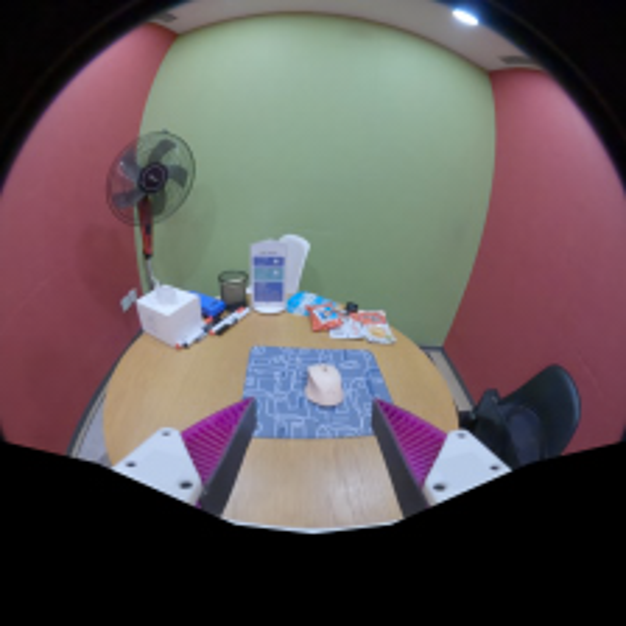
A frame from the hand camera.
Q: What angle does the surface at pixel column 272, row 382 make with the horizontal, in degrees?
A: approx. 2°
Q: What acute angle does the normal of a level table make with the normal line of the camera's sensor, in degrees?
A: approx. 59°
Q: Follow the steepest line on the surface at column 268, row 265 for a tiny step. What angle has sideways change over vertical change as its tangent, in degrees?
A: approx. 5°
